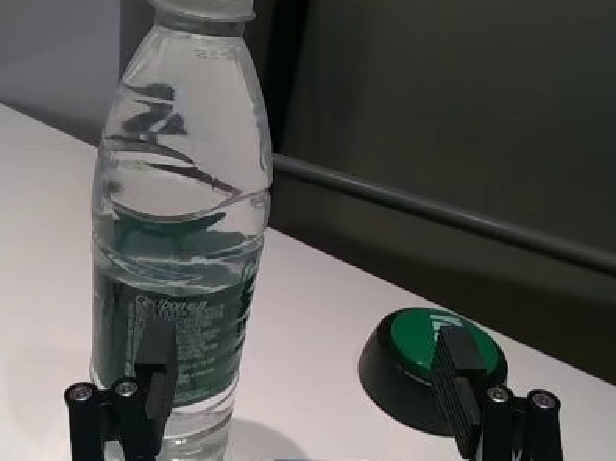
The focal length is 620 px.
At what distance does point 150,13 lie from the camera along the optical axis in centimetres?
59.0

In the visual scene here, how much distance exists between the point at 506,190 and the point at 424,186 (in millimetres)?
106

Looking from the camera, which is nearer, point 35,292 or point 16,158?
point 35,292

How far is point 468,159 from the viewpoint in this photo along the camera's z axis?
32.67 inches

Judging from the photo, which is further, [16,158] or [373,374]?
[16,158]

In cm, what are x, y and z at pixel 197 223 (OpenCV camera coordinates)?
(-3.6, -0.2, 19.7)

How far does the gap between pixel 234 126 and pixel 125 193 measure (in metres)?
0.04

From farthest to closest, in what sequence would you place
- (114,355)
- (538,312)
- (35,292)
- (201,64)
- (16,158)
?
(538,312), (16,158), (35,292), (114,355), (201,64)

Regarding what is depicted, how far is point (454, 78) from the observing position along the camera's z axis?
0.80 meters

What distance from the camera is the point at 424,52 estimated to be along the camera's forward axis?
2.626 ft

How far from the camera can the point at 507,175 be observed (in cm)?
81.8

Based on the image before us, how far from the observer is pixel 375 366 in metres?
0.34

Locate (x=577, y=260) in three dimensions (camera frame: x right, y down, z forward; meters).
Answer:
(0.296, 0.034, 0.696)

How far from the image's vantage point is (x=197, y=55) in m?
0.19

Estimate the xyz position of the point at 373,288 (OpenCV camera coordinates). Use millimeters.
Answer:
(47, 43, 455)

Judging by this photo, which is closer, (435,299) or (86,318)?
(86,318)

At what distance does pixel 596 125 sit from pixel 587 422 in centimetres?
48.7

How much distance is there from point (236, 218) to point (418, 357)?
16.9 cm

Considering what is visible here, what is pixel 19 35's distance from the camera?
59.8 centimetres

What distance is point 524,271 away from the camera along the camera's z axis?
86.0cm

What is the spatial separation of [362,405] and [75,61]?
17.22 inches

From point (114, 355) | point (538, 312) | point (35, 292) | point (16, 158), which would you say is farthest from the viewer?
point (538, 312)

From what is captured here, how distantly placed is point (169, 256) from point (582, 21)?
2.223 ft
